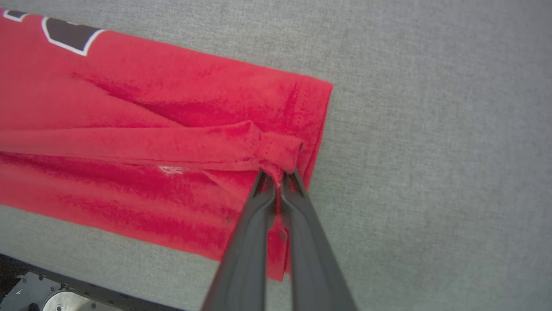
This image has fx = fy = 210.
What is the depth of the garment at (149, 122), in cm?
13.4
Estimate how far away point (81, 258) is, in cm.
13.9
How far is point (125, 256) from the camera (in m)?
0.138
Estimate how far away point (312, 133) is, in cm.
12.5
